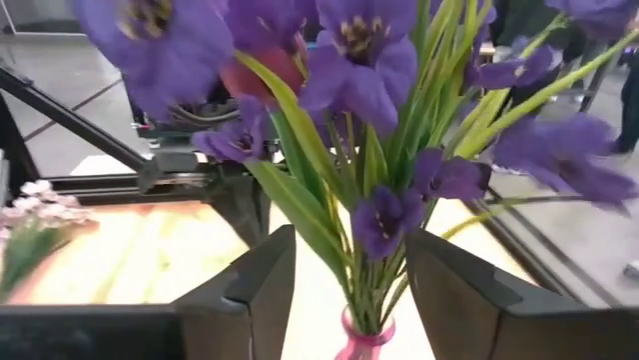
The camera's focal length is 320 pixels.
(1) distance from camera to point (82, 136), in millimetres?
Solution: roughly 488 millimetres
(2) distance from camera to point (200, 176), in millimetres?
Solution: roughly 303 millimetres
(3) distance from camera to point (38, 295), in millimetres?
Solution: roughly 380 millimetres
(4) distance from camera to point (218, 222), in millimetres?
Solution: roughly 516 millimetres
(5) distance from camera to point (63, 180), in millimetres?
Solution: roughly 568 millimetres
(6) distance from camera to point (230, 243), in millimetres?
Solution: roughly 474 millimetres
